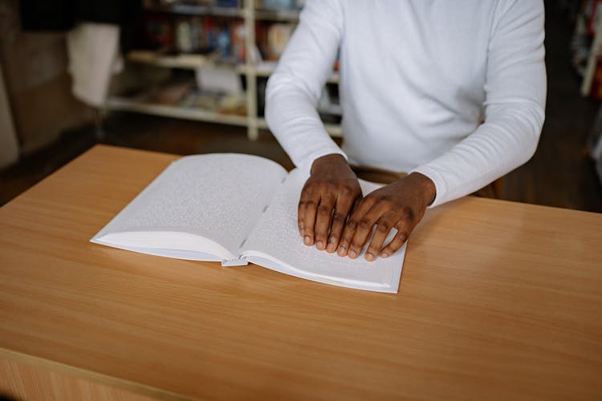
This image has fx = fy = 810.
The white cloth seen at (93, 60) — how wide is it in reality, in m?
0.201 m
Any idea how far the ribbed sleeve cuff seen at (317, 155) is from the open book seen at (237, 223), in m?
0.235 m
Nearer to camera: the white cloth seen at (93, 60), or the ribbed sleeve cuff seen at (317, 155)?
the ribbed sleeve cuff
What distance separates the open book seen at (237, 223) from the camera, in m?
1.296 m
